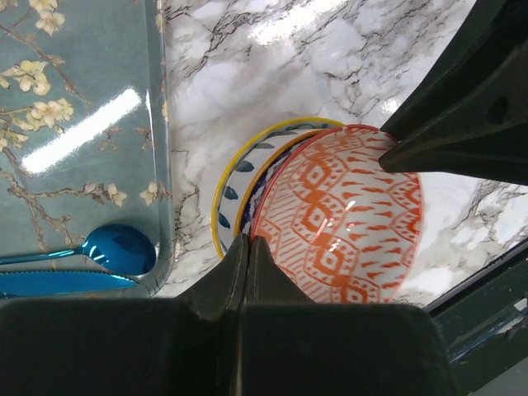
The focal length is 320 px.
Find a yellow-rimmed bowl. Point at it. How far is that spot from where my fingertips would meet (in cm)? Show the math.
Where the fingertips would meet: at (252, 242), depth ~ 14.9 cm
Yellow-rimmed bowl: at (253, 158), depth ~ 17.1 cm
Ahead = object depth - fingertip depth = 17.1 - 14.9 = 2.2 cm
Right of the fingertips ~ 0.0 cm
Down from the fingertips ~ -4.1 cm
Total distance = sqrt(ahead**2 + right**2 + down**2) = sqrt(2.2**2 + 0.0**2 + (-4.1)**2) = 4.7 cm
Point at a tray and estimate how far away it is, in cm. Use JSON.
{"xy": [85, 150], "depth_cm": 21.4}
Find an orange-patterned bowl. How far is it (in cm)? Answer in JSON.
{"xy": [338, 219], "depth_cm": 20.5}
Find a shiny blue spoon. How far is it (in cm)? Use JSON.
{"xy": [120, 247], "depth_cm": 21.1}
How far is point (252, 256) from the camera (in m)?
0.114
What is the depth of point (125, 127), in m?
0.216
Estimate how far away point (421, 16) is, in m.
0.245
